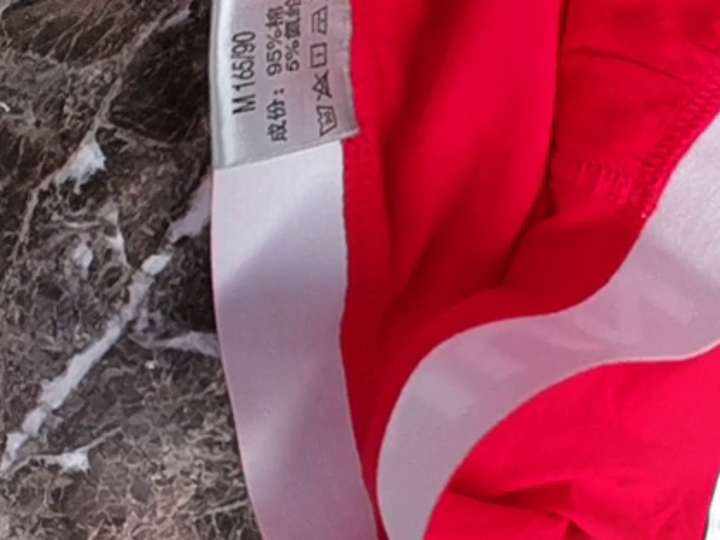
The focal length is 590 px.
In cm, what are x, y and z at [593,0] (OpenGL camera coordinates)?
(4.5, 5.4, -10.4)

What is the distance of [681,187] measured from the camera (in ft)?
0.32

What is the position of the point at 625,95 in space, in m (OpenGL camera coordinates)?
(0.050, 0.034, -0.102)

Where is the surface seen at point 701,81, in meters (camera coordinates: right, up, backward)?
(0.063, 0.037, -0.095)

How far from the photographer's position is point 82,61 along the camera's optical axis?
100 mm

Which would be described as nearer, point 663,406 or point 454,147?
point 454,147

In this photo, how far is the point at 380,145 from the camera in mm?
112

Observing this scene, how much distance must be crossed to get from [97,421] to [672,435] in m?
0.14

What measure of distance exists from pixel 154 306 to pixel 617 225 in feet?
0.31

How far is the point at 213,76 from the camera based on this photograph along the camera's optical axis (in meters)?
0.09

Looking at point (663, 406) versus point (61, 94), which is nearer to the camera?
point (61, 94)

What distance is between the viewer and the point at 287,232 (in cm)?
11.0

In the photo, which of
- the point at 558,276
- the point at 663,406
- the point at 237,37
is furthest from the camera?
the point at 663,406

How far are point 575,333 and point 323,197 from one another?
2.06 inches

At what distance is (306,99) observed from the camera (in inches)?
3.88

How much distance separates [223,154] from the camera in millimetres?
92

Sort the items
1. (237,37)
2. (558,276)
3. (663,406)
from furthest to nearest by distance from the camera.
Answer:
(663,406)
(558,276)
(237,37)

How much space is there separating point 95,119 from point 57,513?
99 mm

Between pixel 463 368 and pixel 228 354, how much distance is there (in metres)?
0.05

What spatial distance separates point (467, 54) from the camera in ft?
0.34

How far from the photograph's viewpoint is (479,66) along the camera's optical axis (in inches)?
4.10

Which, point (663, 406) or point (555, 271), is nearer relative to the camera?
point (555, 271)

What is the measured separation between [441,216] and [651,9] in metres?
0.06
